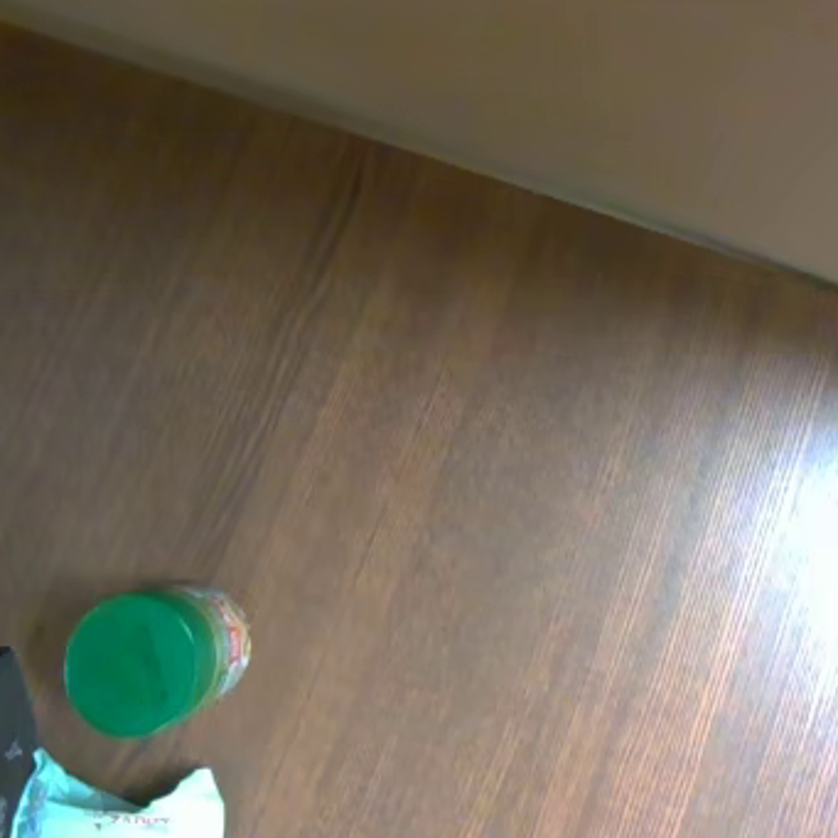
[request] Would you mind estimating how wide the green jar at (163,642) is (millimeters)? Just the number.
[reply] 63
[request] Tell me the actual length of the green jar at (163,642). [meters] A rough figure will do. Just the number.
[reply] 0.09
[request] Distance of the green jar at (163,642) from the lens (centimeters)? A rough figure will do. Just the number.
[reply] 37
